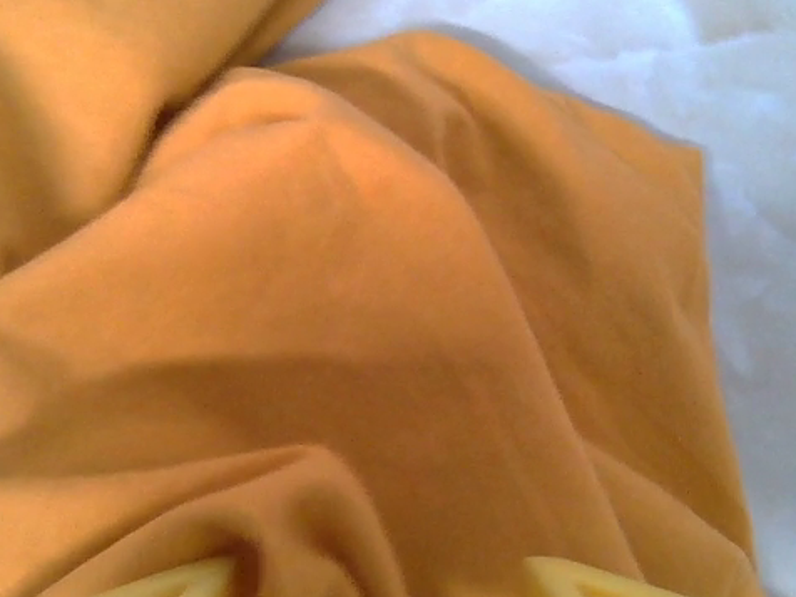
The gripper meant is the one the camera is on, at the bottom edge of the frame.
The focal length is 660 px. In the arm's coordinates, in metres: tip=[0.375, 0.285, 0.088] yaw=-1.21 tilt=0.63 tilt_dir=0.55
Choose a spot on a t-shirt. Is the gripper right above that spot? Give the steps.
T-shirt: at (345, 270)
Where the gripper would land: (393, 573)
Gap right in the image ≈ -0.010 m
Gap up in the image ≈ 0.054 m
Image right, in the arm's axes = (cos(yaw), sin(yaw)) = (cos(-1.21), sin(-1.21)) = (0.353, -0.936)
Image up, in the arm's axes = (-sin(yaw), cos(yaw)) = (0.936, 0.353)
Move = gap right × image right + gap up × image up = -0.010 × (0.353, -0.936) + 0.054 × (0.936, 0.353) = (0.047, 0.028) m
New position = tip + move = (0.375, 0.285) + (0.047, 0.028) = (0.422, 0.313) m
Distance to move = √(0.047² + 0.028²) = 0.055 m
Lined up (within 0.02 m)? 0.055 ≥ 0.02, so no
